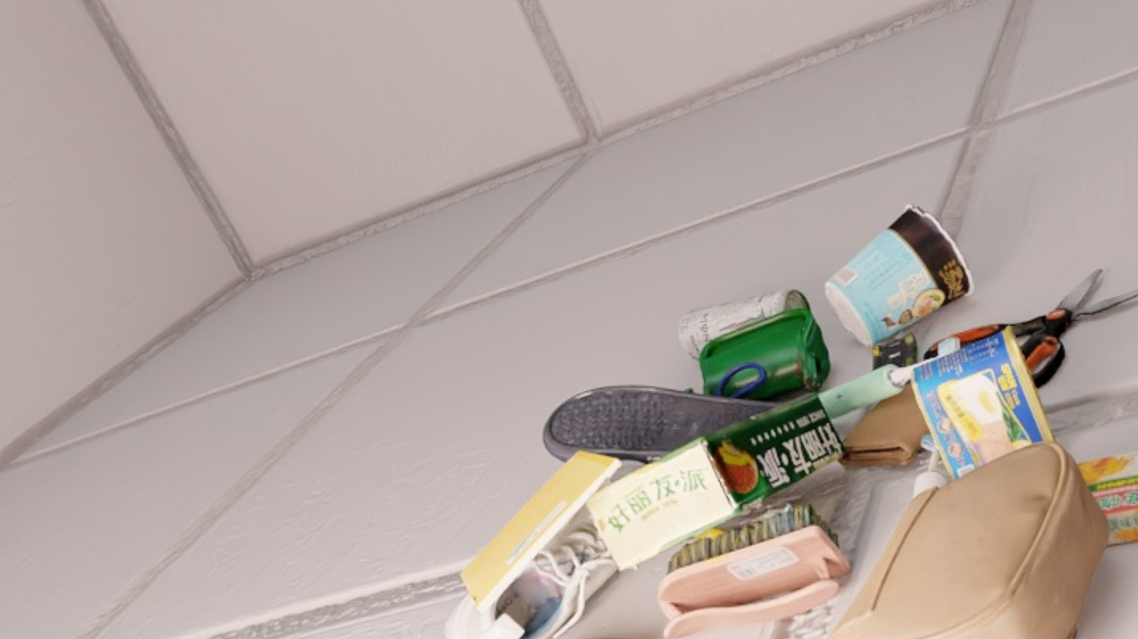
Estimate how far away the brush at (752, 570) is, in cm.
108.0
